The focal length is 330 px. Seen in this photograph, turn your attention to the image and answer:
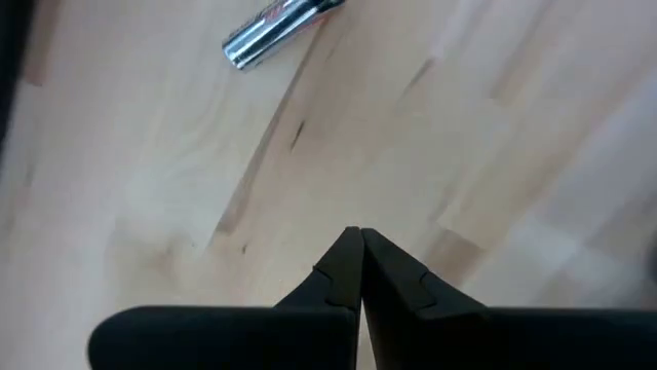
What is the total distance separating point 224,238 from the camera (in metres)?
0.16

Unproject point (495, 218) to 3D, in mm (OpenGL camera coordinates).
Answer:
(84, -16, -170)

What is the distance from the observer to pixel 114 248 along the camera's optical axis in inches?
6.36

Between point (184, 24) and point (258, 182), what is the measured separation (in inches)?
2.73

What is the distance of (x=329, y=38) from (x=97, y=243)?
14.5cm

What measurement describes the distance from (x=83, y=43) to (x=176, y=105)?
0.126ft

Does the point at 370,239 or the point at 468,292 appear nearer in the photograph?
the point at 370,239

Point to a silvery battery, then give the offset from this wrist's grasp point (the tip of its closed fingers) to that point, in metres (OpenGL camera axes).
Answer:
[279, 30], offset (-0.030, 0.079, -0.018)

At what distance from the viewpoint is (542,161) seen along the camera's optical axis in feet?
0.52

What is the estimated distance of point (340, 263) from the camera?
77 mm

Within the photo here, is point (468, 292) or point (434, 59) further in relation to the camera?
point (468, 292)

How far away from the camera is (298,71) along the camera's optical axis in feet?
0.44

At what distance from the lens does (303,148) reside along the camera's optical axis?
0.487 ft

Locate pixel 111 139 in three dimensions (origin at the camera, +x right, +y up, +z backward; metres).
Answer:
(-0.094, 0.021, -0.140)

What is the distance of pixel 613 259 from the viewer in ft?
0.61

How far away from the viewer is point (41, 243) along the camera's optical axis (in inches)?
6.21

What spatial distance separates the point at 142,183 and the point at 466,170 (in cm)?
15.0

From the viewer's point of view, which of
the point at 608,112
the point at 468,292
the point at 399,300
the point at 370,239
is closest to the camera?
the point at 399,300
